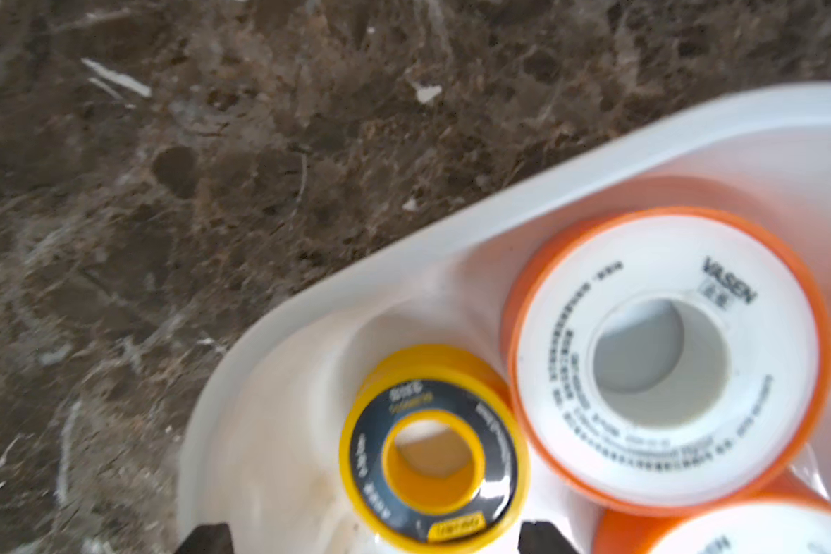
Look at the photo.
How far would my fingertips travel in a straight line to get to the yellow dark-faced spool located at (440, 516)? Report lengths in metres. Leave out the unit. Answer: 0.048
What's the horizontal offset of the white-and-orange spool located at (675, 290) from the tool tip in this view? Report lengths in metres. Answer: right: 0.072
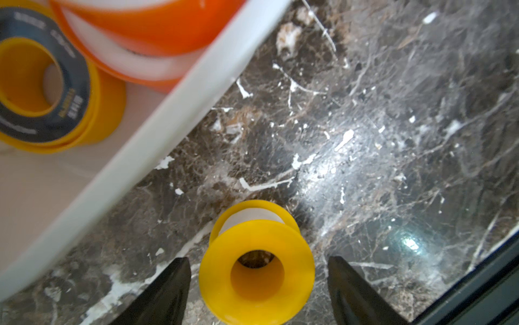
How far would my fingertips travel in a straight line to get to the solid yellow spool located at (260, 296)? Report lengths in metres. Leave out the unit. Answer: 0.015
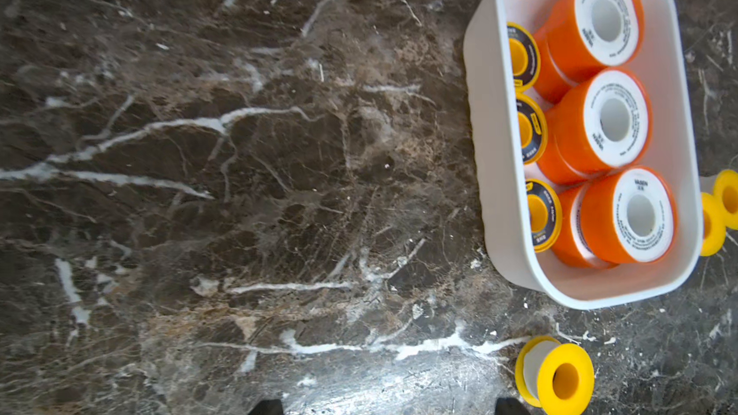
How far would my fingertips travel in a straight line to get to the orange-rimmed white spool located at (629, 217)? Report lengths in metres. Leave out the unit. Answer: 0.257
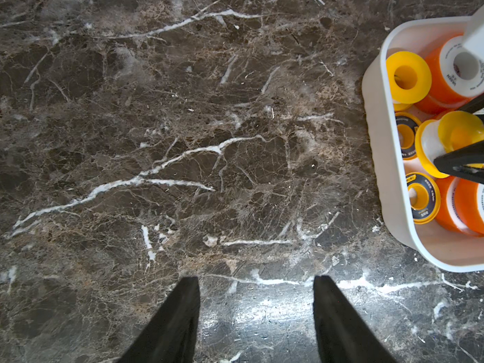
How far would my fingertips travel in a straight line to get to the orange-rimmed white spool located at (463, 76)? Report lengths in metres. Leave out the unit. Answer: 0.345
